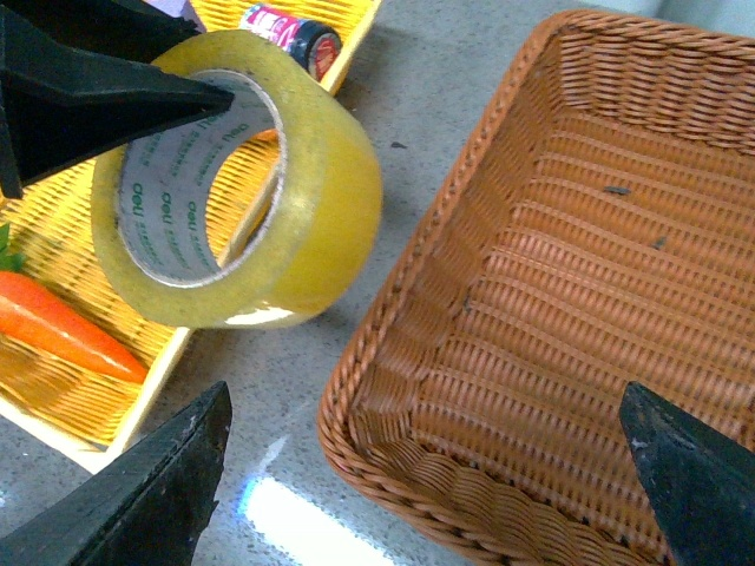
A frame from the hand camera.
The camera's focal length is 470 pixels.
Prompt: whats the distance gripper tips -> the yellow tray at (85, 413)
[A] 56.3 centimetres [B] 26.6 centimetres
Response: [B]

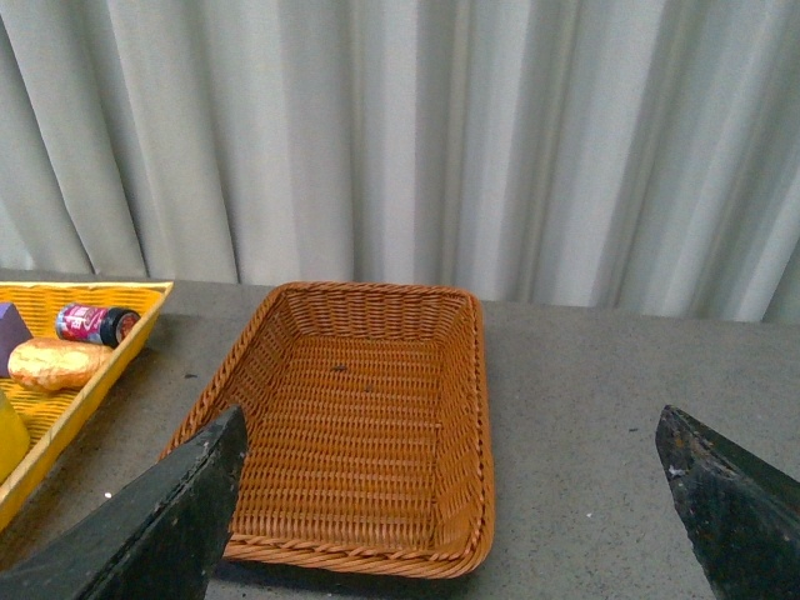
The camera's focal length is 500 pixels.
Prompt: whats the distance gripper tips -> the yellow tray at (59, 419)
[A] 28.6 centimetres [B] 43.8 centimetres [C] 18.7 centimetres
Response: [B]

